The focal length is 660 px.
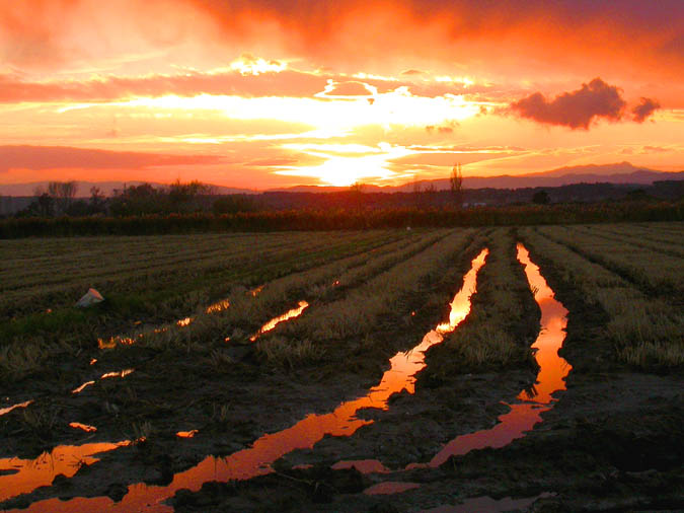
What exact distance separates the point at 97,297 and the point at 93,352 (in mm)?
3903

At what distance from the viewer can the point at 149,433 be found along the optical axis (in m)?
5.77

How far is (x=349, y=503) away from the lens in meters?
4.34

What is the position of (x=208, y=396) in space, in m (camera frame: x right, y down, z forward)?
(-1.42, 1.49, 6.97)

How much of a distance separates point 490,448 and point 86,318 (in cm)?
872

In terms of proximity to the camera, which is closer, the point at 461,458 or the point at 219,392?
the point at 461,458

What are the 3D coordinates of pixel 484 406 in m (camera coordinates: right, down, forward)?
(1.40, 1.47, 6.46)

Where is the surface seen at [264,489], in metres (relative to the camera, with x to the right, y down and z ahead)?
(-0.53, 1.61, 4.56)

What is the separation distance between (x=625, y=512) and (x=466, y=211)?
6390 cm

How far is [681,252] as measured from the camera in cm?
2272

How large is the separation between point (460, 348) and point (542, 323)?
10.1 ft

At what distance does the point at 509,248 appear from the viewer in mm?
29125

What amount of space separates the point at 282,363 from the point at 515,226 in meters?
53.1

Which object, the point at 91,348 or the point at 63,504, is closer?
the point at 63,504

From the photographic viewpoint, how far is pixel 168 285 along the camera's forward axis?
56.8ft

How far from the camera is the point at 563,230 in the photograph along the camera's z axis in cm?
4512

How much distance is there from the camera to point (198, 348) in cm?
920

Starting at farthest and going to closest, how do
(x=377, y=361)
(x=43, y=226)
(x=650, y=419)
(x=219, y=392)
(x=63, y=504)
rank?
1. (x=43, y=226)
2. (x=377, y=361)
3. (x=219, y=392)
4. (x=650, y=419)
5. (x=63, y=504)

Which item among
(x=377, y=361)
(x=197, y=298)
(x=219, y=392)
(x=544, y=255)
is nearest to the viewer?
(x=219, y=392)

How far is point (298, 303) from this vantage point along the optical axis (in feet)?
46.8

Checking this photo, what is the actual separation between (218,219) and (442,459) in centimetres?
5969

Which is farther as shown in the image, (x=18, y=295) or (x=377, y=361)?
(x=18, y=295)

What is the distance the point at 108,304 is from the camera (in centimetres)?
1284
